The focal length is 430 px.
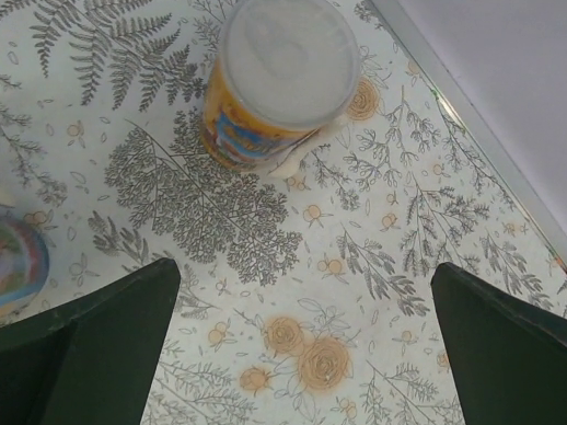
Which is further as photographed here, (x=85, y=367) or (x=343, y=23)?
(x=343, y=23)

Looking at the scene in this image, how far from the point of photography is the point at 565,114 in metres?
0.326

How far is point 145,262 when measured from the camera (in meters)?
0.306

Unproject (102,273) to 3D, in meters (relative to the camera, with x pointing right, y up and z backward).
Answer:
(-0.124, -0.042, -0.298)

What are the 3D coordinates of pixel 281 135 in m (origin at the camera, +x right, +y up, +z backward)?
(0.000, 0.037, -0.205)

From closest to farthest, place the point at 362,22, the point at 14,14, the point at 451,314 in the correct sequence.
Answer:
the point at 451,314, the point at 14,14, the point at 362,22

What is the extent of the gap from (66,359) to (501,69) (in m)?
0.374

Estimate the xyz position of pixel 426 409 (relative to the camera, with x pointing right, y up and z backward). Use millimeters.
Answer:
(124, -170, -356)

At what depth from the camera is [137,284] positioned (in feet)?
0.402

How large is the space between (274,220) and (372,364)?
0.145m

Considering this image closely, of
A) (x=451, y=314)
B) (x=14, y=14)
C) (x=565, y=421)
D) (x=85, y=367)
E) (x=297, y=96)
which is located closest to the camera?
(x=565, y=421)

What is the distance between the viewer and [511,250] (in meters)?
0.390

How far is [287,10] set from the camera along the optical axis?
0.192m

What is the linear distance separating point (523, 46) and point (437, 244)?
172mm

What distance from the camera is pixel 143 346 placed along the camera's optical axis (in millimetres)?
126

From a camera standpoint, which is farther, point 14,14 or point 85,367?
point 14,14

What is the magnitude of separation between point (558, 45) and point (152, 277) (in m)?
0.319

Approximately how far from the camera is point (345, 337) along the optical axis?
0.341m

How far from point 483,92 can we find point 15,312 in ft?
1.331

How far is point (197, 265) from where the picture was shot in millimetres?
315

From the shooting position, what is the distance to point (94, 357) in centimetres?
9.8

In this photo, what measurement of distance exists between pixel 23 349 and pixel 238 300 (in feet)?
0.815

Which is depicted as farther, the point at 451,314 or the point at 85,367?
the point at 451,314
